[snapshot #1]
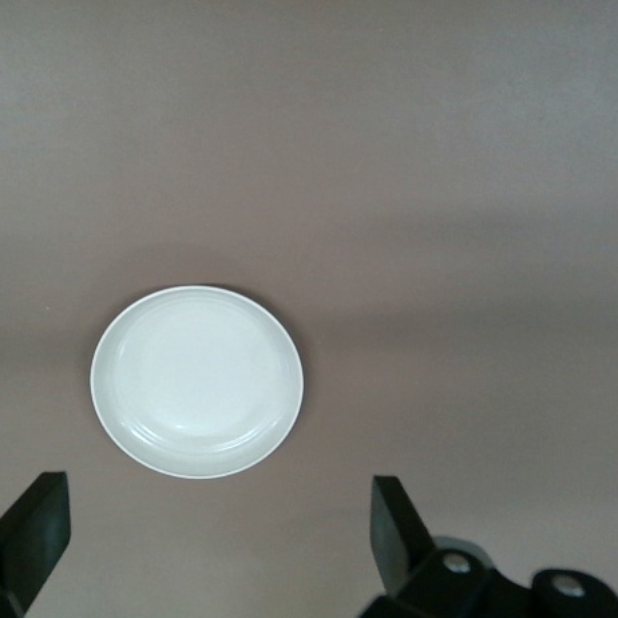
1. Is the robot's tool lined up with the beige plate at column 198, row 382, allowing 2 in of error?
Nope.
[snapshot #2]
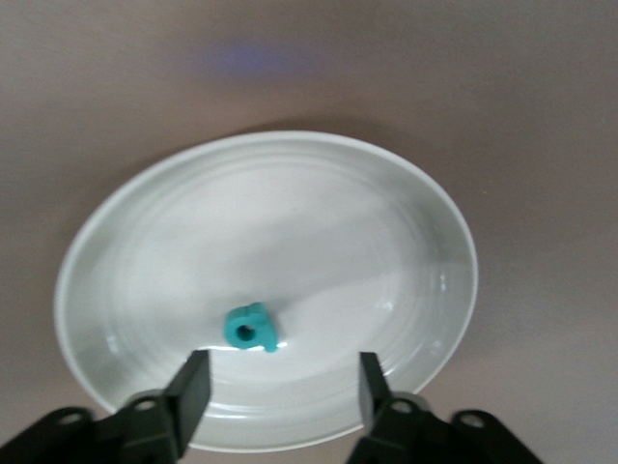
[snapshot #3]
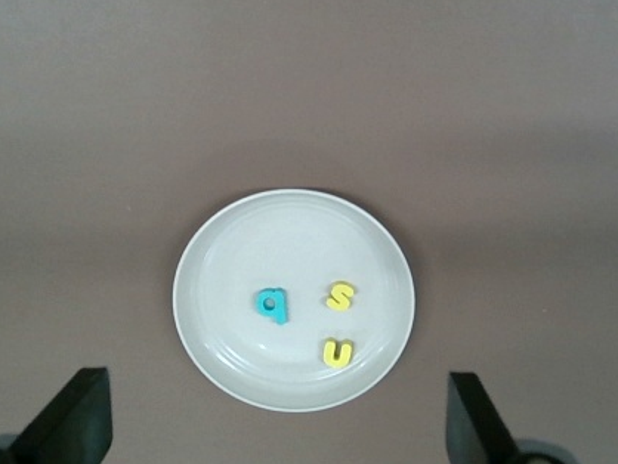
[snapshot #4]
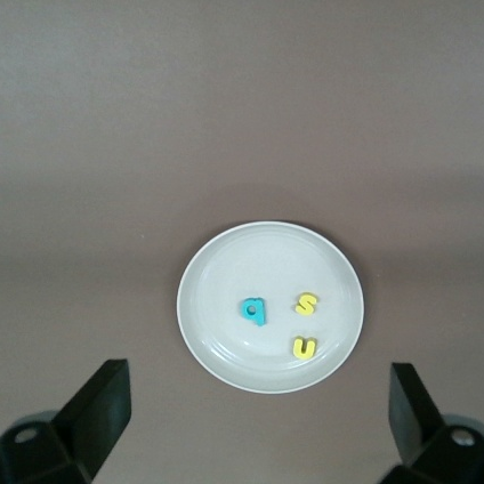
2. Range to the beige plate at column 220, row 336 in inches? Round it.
Approximately 19 in.
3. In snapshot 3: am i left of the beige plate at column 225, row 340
Nope.
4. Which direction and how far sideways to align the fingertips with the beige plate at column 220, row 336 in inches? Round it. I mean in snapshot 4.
Left by 3 in.
